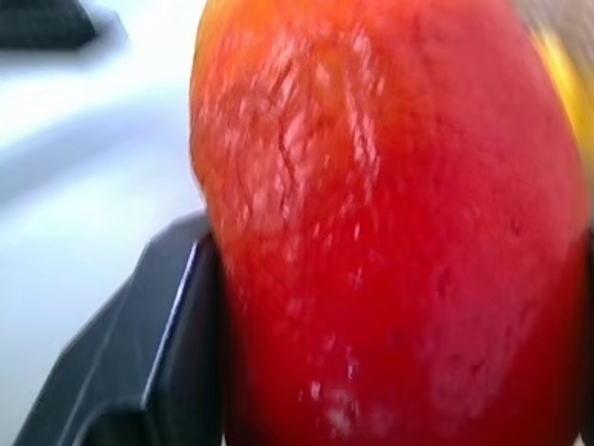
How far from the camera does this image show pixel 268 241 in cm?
7.0

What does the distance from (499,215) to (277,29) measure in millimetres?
35

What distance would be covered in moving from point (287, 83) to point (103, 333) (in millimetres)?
35

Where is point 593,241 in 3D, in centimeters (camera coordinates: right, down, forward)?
(3.8, 0.2, 7.6)

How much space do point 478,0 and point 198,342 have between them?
5.6 cm

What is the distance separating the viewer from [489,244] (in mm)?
66

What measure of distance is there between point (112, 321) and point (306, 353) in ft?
0.07

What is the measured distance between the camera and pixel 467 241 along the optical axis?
65 mm

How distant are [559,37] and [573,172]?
23.4 centimetres

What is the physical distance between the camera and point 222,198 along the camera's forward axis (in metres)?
0.07

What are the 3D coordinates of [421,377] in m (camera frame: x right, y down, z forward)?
(0.013, 0.016, 0.064)

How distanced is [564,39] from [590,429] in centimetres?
24.6

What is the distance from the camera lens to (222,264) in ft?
0.25

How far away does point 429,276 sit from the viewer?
6.4 centimetres

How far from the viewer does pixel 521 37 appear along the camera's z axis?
0.08 metres

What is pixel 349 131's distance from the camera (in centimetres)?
6.7

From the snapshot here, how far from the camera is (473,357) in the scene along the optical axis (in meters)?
0.07

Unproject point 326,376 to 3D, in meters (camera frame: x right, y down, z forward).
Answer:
(0.003, 0.016, 0.066)
